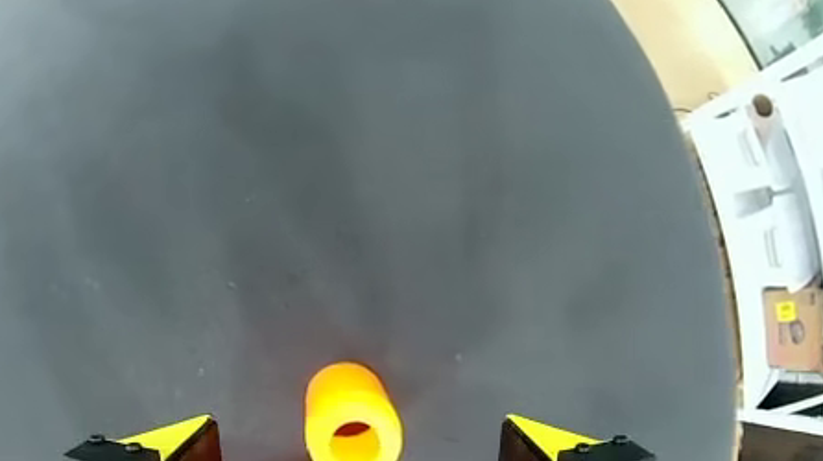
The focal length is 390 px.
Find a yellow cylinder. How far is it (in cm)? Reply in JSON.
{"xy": [353, 423], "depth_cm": 11.3}
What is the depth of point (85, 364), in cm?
14.2
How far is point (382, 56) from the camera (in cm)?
16.7
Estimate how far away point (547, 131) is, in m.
0.17
